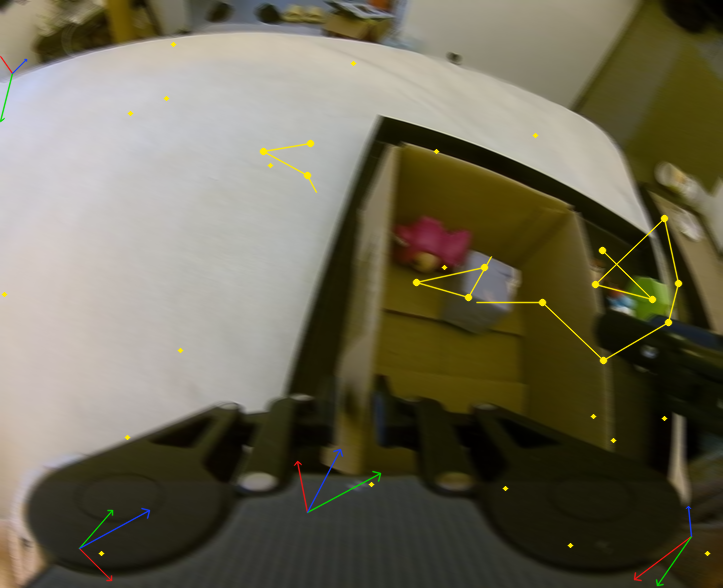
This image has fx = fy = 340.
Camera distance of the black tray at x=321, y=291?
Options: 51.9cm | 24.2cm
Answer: 24.2cm
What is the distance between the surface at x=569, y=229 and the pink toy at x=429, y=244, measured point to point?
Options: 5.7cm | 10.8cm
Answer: 10.8cm
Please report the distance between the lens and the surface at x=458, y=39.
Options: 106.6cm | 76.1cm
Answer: 106.6cm
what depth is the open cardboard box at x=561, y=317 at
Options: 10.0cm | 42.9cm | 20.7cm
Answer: 20.7cm
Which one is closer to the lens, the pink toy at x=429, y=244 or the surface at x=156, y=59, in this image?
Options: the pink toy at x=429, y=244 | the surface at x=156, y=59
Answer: the pink toy at x=429, y=244
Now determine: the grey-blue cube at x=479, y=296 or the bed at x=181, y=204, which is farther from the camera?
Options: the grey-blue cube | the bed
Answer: the bed
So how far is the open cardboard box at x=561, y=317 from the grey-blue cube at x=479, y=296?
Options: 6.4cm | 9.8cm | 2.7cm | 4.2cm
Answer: 6.4cm
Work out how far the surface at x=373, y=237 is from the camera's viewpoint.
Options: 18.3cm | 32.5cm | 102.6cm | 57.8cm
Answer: 18.3cm
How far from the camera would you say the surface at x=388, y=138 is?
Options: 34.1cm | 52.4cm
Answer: 34.1cm
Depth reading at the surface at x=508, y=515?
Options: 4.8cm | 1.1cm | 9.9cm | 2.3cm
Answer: 4.8cm
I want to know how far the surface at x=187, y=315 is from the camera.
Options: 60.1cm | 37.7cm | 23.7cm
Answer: 23.7cm
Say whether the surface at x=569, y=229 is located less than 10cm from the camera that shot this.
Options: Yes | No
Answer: No
